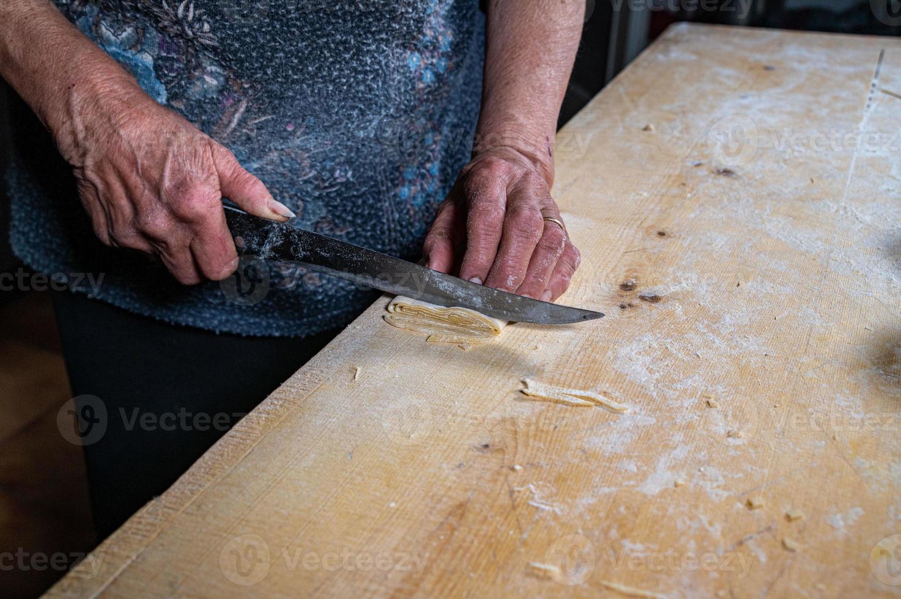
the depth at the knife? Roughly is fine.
24 in
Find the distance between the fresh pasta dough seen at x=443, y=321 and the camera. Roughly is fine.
24 in
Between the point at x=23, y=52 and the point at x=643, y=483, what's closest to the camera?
the point at x=643, y=483
